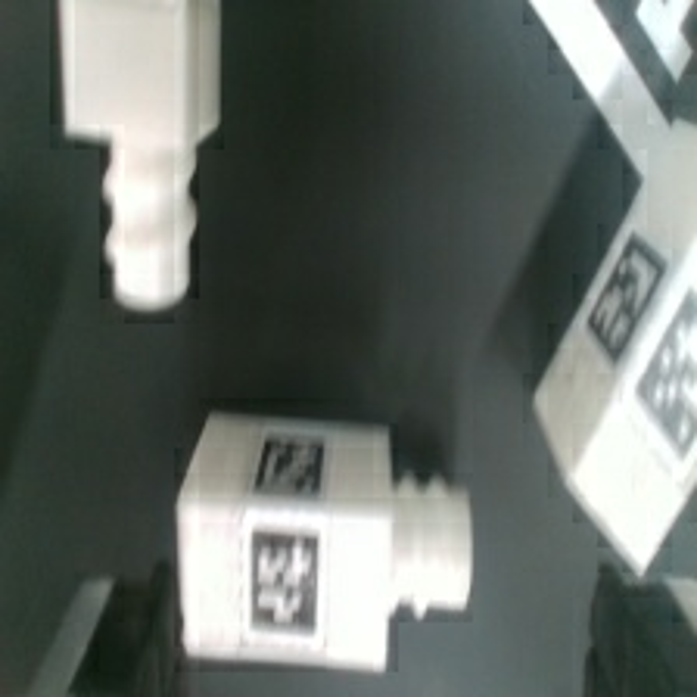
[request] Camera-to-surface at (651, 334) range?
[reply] around 0.130 metres
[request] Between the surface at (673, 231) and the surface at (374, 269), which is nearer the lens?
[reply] the surface at (673, 231)
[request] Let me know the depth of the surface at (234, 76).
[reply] around 0.149 metres
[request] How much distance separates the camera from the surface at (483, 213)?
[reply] around 0.155 metres
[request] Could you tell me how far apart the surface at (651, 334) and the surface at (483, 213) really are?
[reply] around 0.050 metres
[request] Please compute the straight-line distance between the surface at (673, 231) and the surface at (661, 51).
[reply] around 0.034 metres
